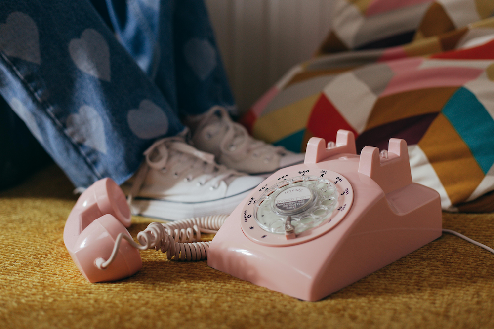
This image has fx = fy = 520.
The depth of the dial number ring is 52 centimetres.
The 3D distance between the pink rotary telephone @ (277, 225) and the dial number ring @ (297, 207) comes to 3 centimetres.
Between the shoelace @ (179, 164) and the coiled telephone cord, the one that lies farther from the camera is the shoelace.
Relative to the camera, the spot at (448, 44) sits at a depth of 87 centimetres.
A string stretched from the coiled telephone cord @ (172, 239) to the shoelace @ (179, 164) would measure 21 centimetres.
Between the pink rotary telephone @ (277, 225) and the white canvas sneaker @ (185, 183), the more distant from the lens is the white canvas sneaker.
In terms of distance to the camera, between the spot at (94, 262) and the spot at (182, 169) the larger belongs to the spot at (182, 169).
